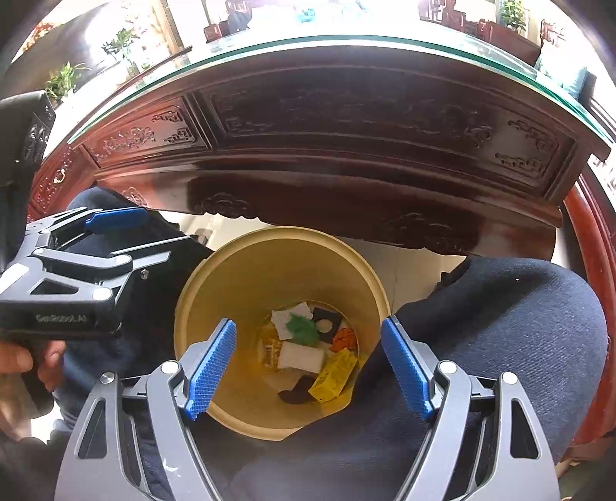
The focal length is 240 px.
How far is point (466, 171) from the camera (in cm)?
19.5
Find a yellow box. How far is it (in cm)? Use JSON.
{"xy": [330, 383], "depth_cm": 36.8}
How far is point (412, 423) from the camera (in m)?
0.09
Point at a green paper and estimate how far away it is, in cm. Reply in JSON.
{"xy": [304, 331], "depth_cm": 48.2}
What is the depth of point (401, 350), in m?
0.09
